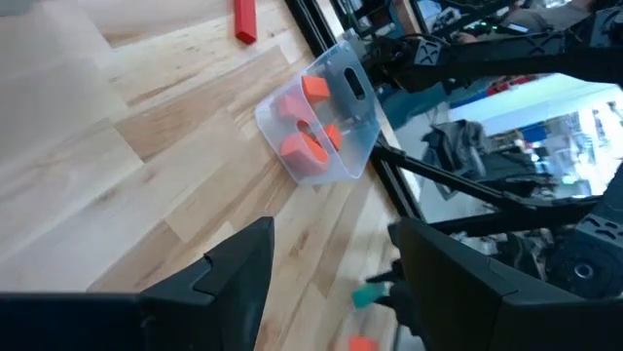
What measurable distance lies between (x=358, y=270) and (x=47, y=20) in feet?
1.475

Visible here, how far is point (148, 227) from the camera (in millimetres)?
251

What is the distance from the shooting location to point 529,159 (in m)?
2.597

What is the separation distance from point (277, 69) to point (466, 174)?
2.384m

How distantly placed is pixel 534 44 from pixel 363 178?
31.6cm

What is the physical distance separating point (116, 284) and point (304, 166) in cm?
23.2

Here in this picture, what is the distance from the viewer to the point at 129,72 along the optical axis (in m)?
0.270

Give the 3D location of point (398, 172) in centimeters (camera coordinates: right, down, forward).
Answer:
(18.2, -1.4, 67.6)

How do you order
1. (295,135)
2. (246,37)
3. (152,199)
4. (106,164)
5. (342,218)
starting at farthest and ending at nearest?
(342,218), (246,37), (295,135), (152,199), (106,164)

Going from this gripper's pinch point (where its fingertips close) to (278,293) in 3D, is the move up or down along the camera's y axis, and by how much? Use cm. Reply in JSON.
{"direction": "down", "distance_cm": 10.7}

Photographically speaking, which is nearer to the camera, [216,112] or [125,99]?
[125,99]

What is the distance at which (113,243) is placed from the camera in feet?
0.749

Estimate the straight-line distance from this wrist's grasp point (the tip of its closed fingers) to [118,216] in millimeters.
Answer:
201

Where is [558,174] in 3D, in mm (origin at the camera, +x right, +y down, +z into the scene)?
(3057, -57, 3899)

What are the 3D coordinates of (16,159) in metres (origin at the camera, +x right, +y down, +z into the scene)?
(-0.187, -0.012, 0.196)

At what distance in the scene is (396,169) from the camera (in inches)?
26.37

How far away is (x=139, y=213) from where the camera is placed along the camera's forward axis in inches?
9.78

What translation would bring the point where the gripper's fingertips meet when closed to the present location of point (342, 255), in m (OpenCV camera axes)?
(0.032, 0.094, 0.352)

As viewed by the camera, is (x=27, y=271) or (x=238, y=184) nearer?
(x=27, y=271)

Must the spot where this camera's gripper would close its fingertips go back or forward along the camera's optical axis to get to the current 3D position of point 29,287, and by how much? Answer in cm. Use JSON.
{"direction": "forward", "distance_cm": 7.8}

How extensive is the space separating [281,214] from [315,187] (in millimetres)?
87

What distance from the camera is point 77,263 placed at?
20.9cm

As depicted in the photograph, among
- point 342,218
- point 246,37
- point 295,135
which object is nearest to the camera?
point 295,135

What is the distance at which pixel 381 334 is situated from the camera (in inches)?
19.37

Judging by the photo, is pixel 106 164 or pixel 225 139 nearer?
pixel 106 164

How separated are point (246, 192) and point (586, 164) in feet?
15.873

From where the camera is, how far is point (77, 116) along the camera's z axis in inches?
9.03
